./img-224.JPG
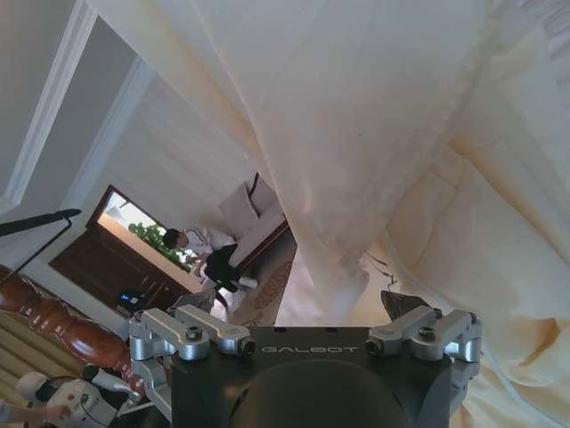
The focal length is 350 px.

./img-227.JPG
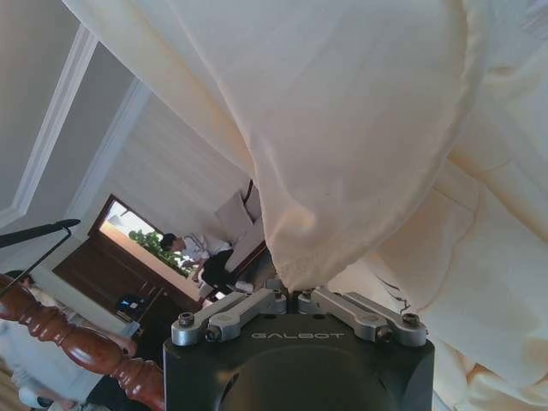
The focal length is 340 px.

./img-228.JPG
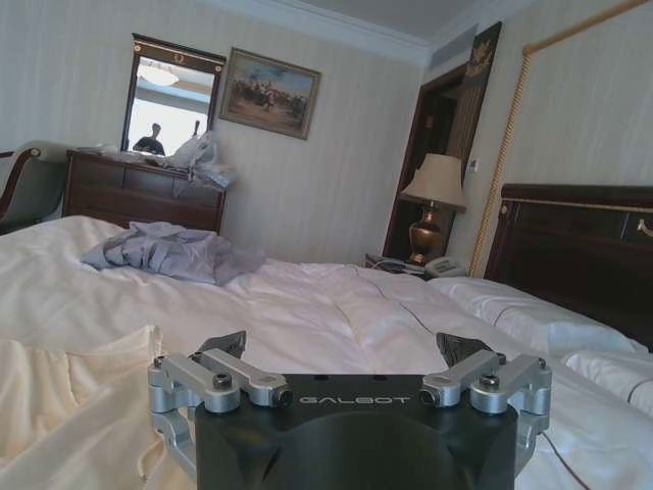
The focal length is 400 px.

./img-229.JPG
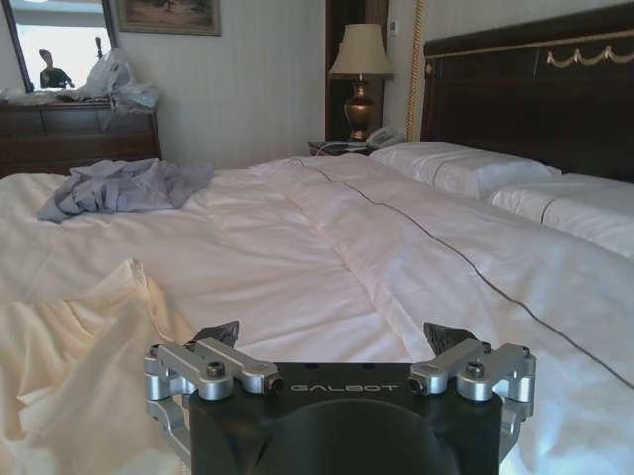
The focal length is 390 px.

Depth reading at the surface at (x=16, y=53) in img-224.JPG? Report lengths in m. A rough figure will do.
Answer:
The camera is 2.4 metres from the surface at (x=16, y=53) in img-224.JPG.
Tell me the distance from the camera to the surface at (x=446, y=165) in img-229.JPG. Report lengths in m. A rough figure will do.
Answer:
Around 1.6 metres.
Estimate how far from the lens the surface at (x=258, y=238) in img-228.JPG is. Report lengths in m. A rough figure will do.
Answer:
The surface at (x=258, y=238) in img-228.JPG sits about 3.8 metres away.
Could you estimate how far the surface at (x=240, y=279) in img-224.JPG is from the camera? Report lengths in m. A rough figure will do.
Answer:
Looks like 3.8 metres.
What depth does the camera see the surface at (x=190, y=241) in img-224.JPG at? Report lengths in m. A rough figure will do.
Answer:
Somewhere near 3.7 metres.
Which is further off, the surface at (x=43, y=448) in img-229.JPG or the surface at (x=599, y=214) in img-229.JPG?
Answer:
The surface at (x=599, y=214) in img-229.JPG is farther.
